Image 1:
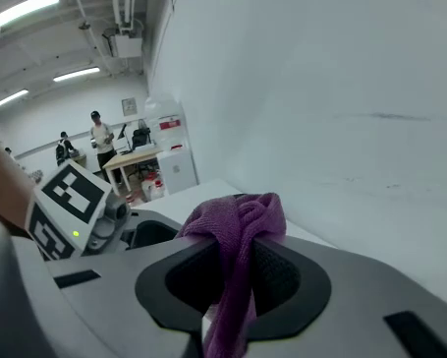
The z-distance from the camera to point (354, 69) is 159 mm.
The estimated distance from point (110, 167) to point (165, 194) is 935 mm.
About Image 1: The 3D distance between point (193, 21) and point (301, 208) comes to 1062 mm.
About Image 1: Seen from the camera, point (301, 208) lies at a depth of 397 mm.
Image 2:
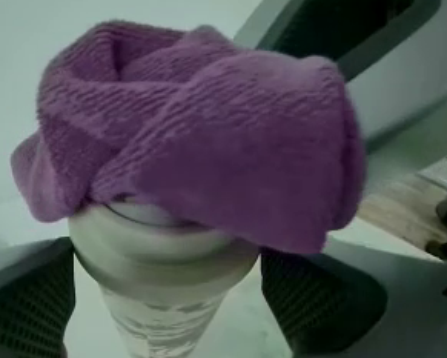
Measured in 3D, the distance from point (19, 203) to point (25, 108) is 149 mm.
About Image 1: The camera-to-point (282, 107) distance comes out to 342 mm.
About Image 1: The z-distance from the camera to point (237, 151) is 615 mm.
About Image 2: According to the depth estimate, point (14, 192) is 286 mm from the camera.
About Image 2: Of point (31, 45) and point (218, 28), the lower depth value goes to point (31, 45).
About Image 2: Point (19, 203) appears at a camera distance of 270 mm.
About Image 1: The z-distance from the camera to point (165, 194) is 1470 mm.
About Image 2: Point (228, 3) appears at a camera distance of 450 mm.
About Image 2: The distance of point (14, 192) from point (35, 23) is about 274 mm.
